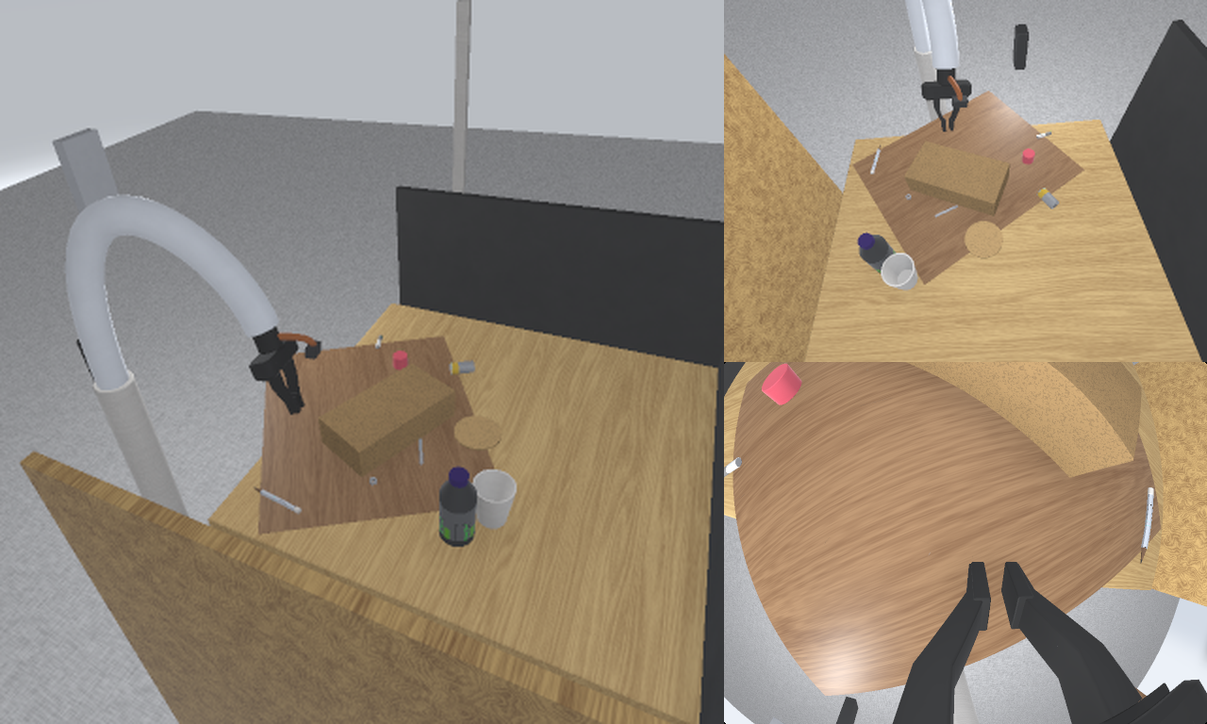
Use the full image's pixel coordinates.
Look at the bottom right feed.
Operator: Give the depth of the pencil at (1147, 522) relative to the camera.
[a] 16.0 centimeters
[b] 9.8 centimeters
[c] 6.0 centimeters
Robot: a
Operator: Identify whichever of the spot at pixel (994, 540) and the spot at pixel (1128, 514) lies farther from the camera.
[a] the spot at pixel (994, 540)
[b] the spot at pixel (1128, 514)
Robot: b
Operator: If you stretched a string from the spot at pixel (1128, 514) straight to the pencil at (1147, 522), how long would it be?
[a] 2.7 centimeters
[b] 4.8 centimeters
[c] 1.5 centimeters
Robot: b
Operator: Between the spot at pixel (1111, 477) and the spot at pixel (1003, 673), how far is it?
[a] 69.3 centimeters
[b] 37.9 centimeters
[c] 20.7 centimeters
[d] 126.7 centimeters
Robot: d
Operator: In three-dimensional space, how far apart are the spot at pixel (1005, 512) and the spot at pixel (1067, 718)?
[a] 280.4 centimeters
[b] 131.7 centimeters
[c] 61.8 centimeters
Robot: a
